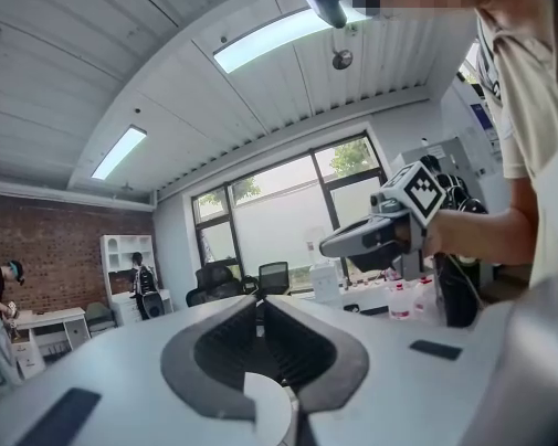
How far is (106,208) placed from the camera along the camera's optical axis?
7.298ft

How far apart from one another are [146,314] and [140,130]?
2.538 m

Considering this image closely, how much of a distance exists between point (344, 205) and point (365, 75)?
1.804 meters

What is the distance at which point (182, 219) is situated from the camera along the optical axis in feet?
9.755

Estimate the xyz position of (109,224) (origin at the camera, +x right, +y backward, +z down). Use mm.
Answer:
(-3219, -2256, 94)

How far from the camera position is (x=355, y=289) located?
2102 millimetres

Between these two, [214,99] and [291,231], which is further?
[291,231]

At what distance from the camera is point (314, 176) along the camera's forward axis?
8.581 feet

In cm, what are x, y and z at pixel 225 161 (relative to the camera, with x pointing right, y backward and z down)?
(-87.5, -257.2, -102.9)

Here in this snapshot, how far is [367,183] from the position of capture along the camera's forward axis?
237.9cm

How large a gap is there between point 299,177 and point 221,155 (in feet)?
4.549

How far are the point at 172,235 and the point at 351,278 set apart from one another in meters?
3.346

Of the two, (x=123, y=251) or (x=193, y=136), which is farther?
(x=123, y=251)

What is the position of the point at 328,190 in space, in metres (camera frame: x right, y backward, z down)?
(0.764, -2.496, -0.489)

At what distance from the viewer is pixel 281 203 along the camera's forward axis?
2.764m

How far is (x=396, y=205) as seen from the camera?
0.215m

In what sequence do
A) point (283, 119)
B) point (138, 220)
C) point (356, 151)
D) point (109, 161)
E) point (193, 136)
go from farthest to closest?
point (138, 220) > point (356, 151) > point (283, 119) > point (193, 136) > point (109, 161)

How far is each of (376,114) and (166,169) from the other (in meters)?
3.525

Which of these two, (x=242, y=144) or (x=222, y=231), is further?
(x=222, y=231)

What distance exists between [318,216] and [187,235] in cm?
243.6

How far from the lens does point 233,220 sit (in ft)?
9.718

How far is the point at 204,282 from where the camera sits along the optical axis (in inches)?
45.91

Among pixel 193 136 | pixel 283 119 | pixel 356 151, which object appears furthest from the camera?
pixel 356 151
